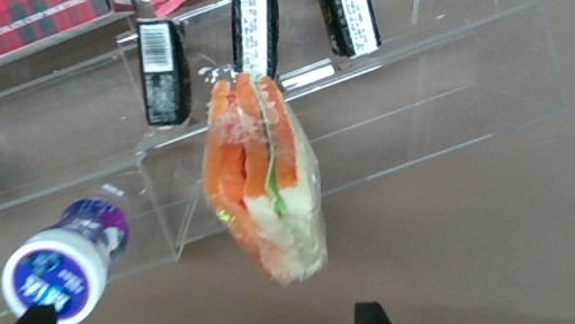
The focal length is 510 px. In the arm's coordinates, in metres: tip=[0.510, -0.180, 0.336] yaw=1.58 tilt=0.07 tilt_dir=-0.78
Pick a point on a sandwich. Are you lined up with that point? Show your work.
Sandwich: at (265, 181)
Spot straight below the gripper: (234, 202)
Gap right in the image ≈ 0.015 m
Gap up in the image ≈ 0.012 m
Image right, in the arm's axes = (cos(yaw), sin(yaw)) = (cos(1.58), sin(1.58)) = (-0.009, 1.000)
Image up, in the arm's axes = (-sin(yaw), cos(yaw)) = (-1.000, -0.009)
Move = gap right · image right + gap up · image up = 0.015 · (-0.009, 1.000) + 0.012 · (-1.000, -0.009) = (-0.012, 0.015) m
Target = tip + move = (0.510, -0.180) + (-0.012, 0.015) = (0.498, -0.165) m
Length of the move = √((-0.012)² + 0.015²) = 0.019 m
Lined up (within 0.02 m)? 0.019 < 0.02, so yes
